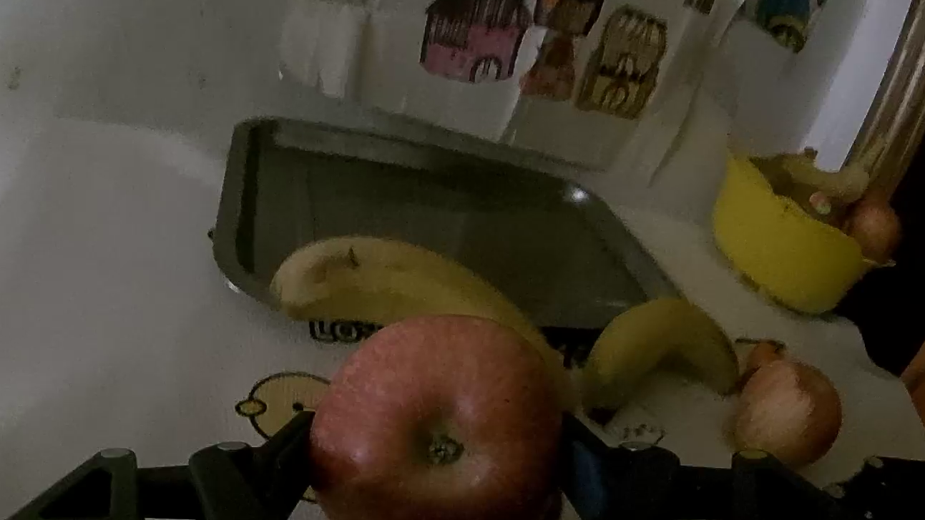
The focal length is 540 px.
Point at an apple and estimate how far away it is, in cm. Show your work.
Position in the image: (435, 434)
Edges: (310, 438), (559, 438)
Span in pixels = 559 - 310 = 249 px
True span: about 6.2 cm
Depth = focal length * true span / span in pixels = 540 * 6.2 / 249 = 13.4 cm
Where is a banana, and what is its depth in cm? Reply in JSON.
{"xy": [662, 331], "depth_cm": 26.2}
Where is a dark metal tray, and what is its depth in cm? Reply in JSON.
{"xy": [534, 234], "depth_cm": 38.9}
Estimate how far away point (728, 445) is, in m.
0.260
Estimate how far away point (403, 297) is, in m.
0.216
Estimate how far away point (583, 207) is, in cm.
45.4
